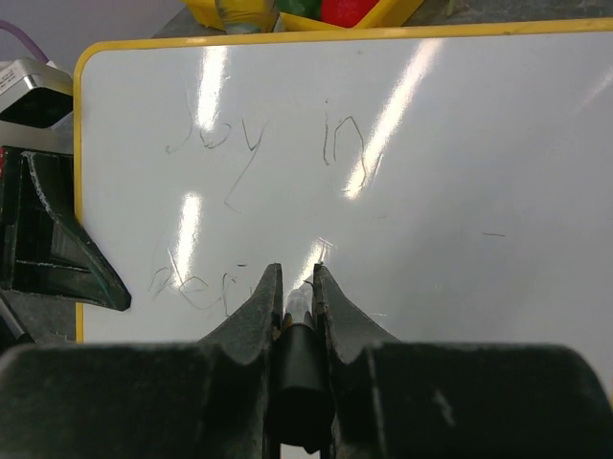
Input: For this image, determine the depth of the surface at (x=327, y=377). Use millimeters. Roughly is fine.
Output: ~76 mm.
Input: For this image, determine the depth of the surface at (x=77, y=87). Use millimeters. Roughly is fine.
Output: ~262 mm.
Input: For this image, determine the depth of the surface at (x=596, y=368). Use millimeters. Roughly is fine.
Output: ~195 mm.
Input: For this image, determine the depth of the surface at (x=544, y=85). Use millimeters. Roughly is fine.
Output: ~189 mm.
